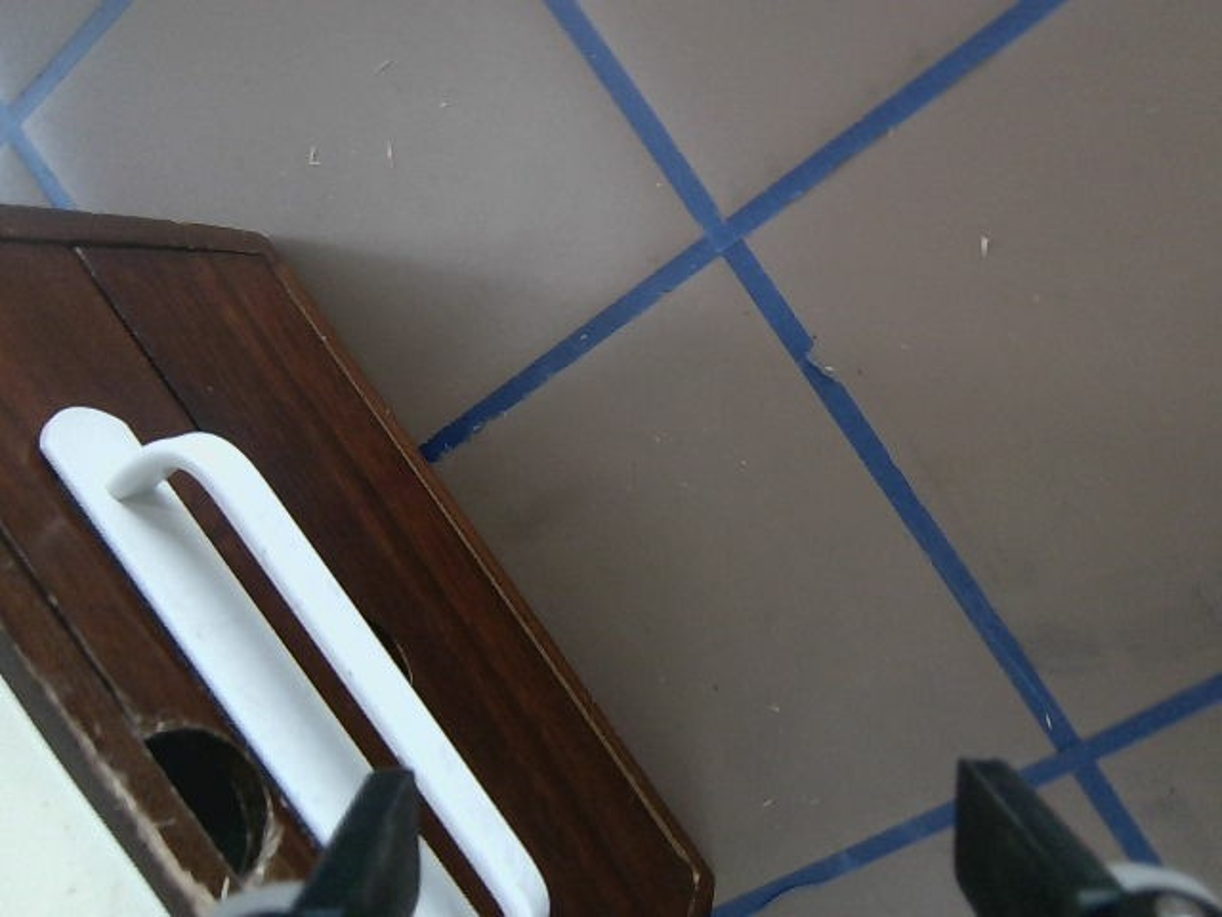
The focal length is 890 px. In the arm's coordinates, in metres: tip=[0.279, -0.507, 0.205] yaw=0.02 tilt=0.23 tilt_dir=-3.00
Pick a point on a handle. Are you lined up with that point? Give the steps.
Handle: at (117, 476)
Going straight down, the gripper lands at: (762, 538)
Offset right in the picture ≈ -0.149 m
Offset up in the picture ≈ 0.048 m
Picture right, in the arm's axes = (cos(yaw), sin(yaw)) = (cos(0.02), sin(0.02)) = (1.000, 0.020)
Picture up, in the arm's axes = (-sin(yaw), cos(yaw)) = (-0.020, 1.000)
Move = offset right × picture right + offset up × picture up = -0.149 × (1.000, 0.020) + 0.048 × (-0.020, 1.000) = (-0.150, 0.045) m
Target = tip + move = (0.279, -0.507) + (-0.150, 0.045) = (0.129, -0.462) m
Length of the move = √((-0.150)² + 0.045²) = 0.157 m
Lined up (within 0.02 m)? 0.157 ≥ 0.02, so no
